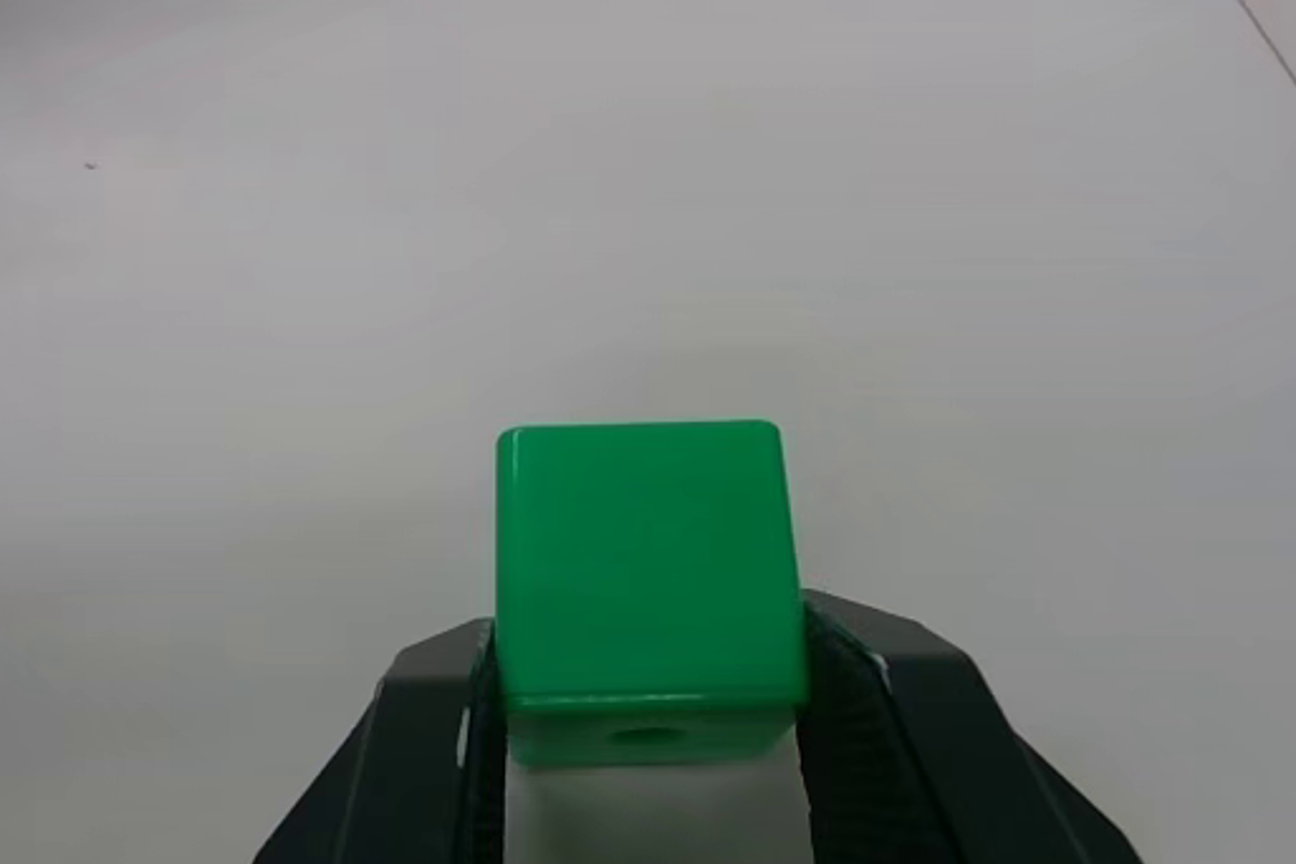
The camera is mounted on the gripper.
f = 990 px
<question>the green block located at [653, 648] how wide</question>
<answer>Best guess: 2.6cm.</answer>
